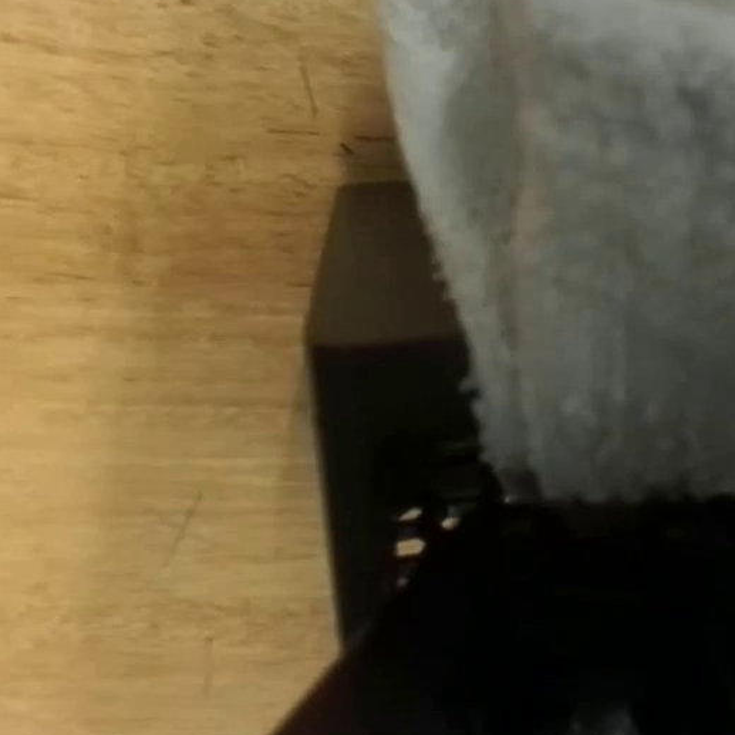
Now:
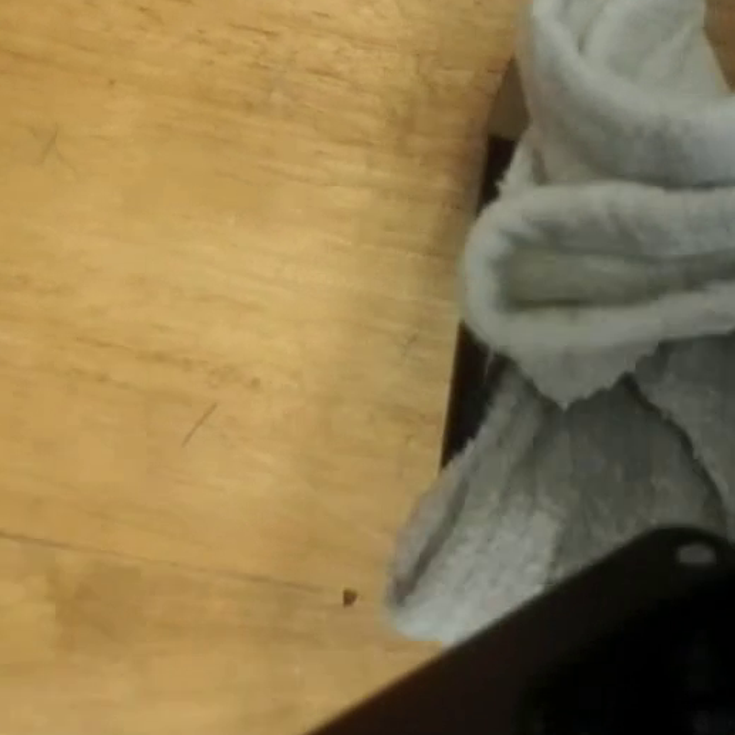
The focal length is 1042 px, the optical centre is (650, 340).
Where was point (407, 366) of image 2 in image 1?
[186, 549]
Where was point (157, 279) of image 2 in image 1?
out of view
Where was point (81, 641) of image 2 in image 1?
out of view
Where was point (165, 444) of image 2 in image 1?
out of view
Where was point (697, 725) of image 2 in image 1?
on the gripper
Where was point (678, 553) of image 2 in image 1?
on the gripper
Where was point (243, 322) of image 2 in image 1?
out of view
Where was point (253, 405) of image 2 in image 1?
out of view
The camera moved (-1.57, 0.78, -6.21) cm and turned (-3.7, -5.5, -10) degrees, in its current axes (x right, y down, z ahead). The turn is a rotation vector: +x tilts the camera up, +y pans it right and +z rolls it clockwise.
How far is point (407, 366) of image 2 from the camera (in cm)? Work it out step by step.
Same point in image 1: (186, 549)
Lens distortion: small
Without the rotation = (186, 549) rotated by (3.7, 5.5, 10) degrees = (282, 402)
Disparity in x = 282 - 407 = -125 px
Pixels from centre = 282 - 650 = -368 px
Depth = (focal length * move right - pixels from centre * move ahead) / disparity = (1042 * (-1.57) - (-368) * (-6.21)) / (-125) = (-1635.94 - 2285.28) / (-125) = -3921.22 / (-125) = 31.4 cm
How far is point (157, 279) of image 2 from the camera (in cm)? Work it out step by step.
Same point in image 1: out of view, so can't triangulate
Estimated depth: about 30.6 cm
